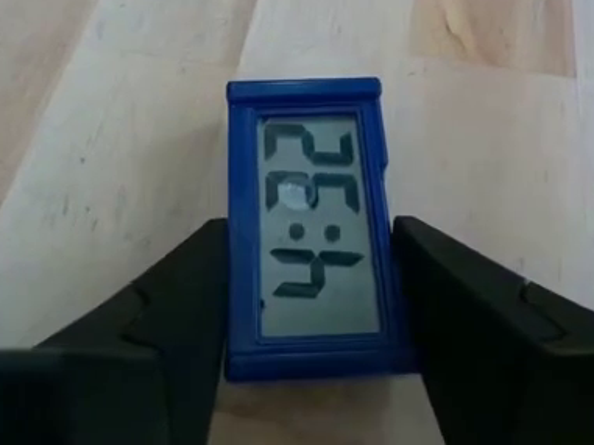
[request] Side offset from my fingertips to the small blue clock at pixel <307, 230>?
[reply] left 0.4 cm
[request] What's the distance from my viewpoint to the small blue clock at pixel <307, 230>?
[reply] roughly 9.7 cm
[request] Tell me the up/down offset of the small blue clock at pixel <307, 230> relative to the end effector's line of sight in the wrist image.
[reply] up 1.0 cm
